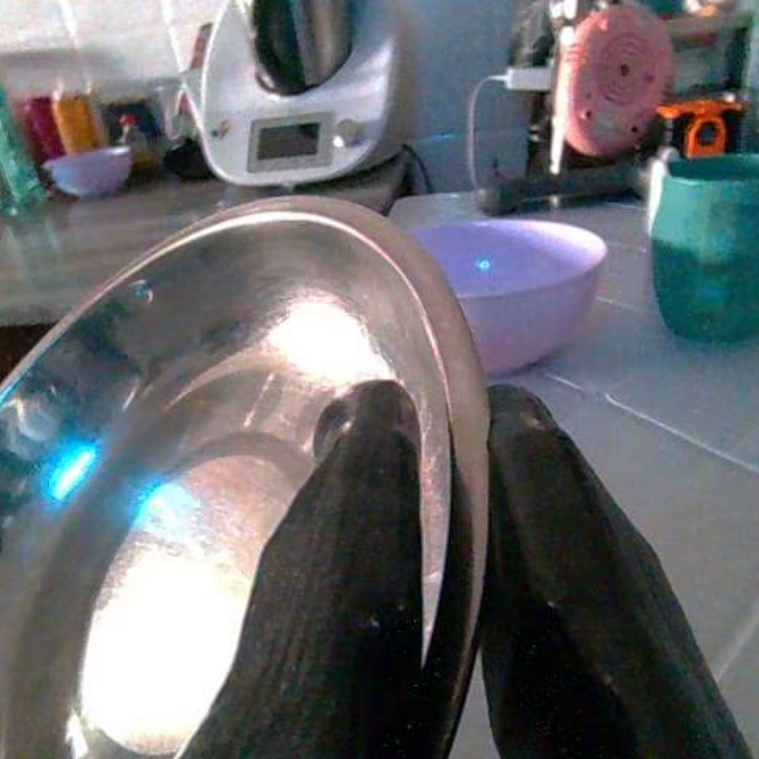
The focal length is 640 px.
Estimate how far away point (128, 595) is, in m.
0.160
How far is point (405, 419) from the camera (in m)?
0.081
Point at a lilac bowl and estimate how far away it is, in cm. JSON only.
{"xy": [94, 173], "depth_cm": 101.9}
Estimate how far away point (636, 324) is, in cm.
38.5
